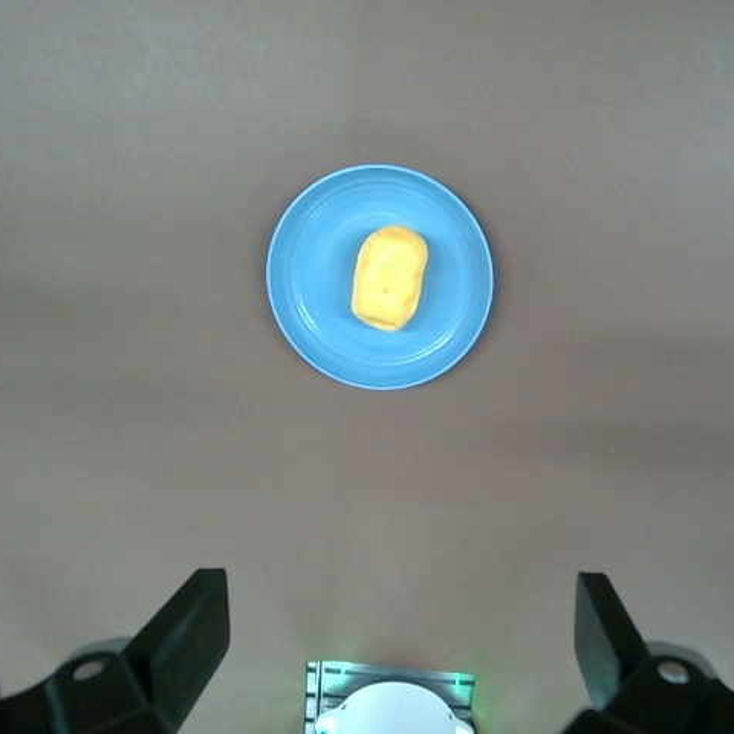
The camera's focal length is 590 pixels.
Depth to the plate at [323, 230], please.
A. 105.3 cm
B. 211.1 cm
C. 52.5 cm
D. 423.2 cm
C
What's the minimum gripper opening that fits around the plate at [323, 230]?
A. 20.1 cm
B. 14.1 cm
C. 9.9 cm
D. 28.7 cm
A
